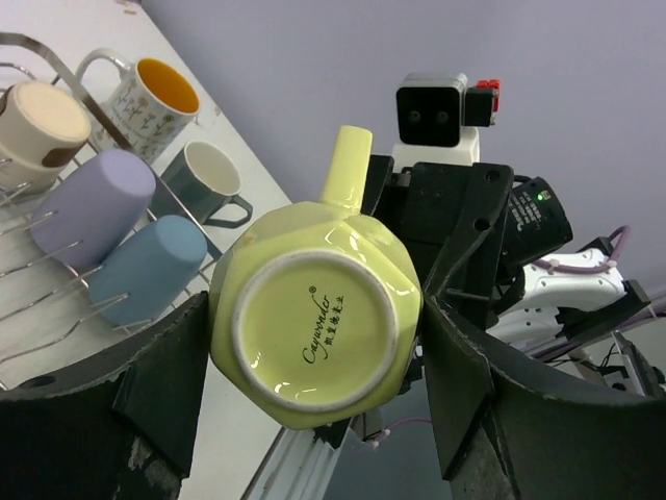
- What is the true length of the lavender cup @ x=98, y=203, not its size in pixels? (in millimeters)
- approx. 121 mm
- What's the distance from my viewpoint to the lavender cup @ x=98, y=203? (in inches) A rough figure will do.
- approx. 14 in
